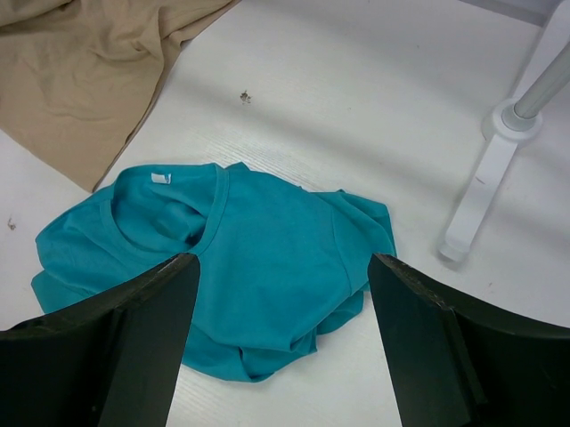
* **viewer distance to the spot at (359, 147):** 44.2 centimeters.
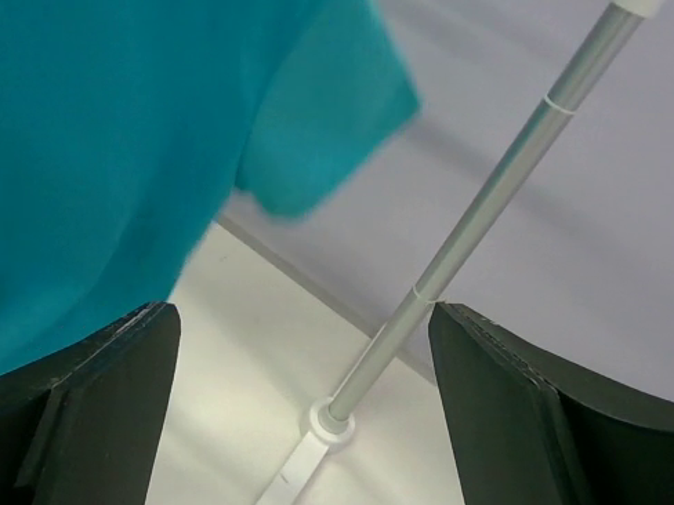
* **viewer distance to the spot at (583, 79):** 32.1 centimeters.
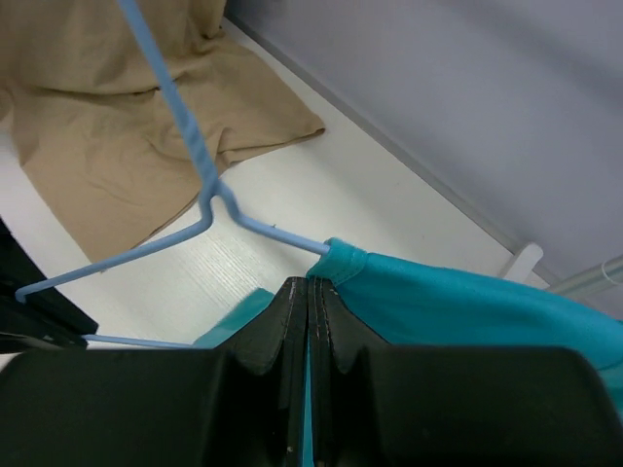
* **viewer distance to the spot at (465, 304):** 16.0 centimeters.
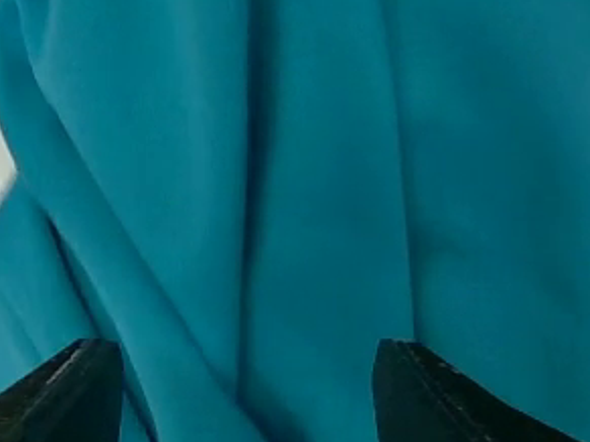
* **viewer distance to the spot at (106, 390):** 13.7 centimeters.
